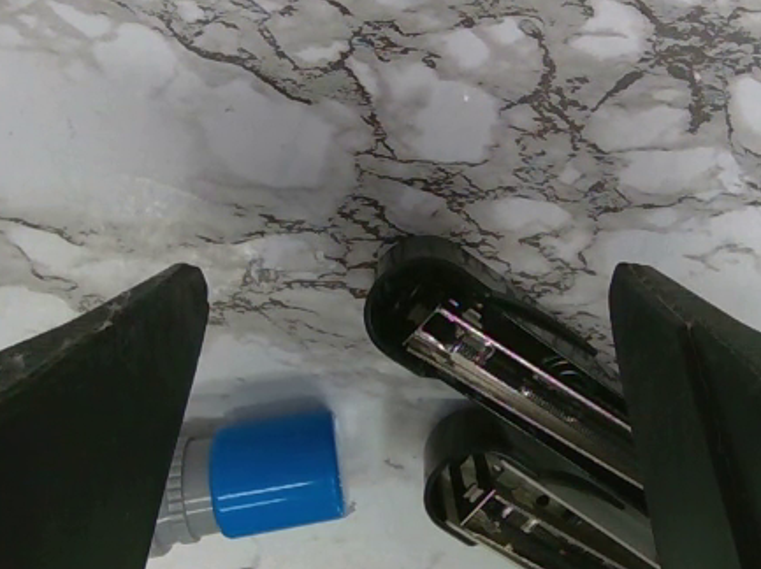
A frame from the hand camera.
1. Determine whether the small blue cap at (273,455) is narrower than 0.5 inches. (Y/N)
N
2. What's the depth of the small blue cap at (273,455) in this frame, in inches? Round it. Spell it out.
seven inches
